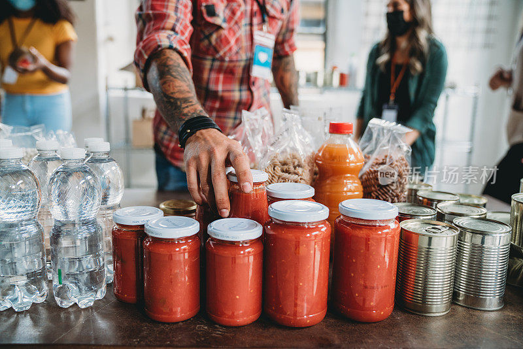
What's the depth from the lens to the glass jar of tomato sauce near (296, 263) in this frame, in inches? 24.6 inches.
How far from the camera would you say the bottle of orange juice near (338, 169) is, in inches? 31.7 inches.
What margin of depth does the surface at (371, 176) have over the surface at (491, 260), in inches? 8.0 inches.
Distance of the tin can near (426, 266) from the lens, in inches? 26.2 inches.
